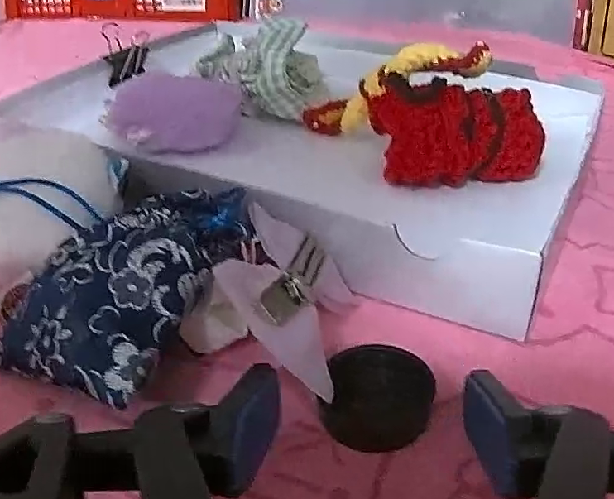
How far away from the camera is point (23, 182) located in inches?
8.61

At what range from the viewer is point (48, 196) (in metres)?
0.216

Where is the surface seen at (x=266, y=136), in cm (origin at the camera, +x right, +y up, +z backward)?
(-2.3, 6.2, -34.0)

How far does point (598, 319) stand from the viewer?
0.206 meters

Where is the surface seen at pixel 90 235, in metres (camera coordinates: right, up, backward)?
(-0.067, 0.004, -0.183)

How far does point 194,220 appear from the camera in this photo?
0.189 metres

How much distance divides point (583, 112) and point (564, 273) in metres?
0.171

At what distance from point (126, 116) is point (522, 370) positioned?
23.3 cm

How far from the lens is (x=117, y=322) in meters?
0.156

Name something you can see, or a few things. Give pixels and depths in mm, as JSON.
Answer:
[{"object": "blue floral pouch", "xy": [112, 301], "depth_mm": 160}, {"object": "checked cloth", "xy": [270, 69], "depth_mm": 322}, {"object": "white shallow box", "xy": [452, 251], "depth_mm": 189}, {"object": "purple pouch", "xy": [175, 112], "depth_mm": 311}, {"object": "red crochet toy", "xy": [460, 136], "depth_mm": 264}, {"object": "metal clip", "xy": [295, 285], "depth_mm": 185}]

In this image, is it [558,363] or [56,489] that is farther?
[558,363]

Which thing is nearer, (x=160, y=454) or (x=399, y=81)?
(x=160, y=454)

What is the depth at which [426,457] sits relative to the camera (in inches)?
6.14

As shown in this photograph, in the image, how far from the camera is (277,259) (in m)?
0.190

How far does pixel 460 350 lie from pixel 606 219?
0.124 m

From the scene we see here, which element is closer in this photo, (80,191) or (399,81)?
(80,191)

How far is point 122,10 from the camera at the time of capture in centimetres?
67.9

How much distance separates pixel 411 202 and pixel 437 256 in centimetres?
8.4
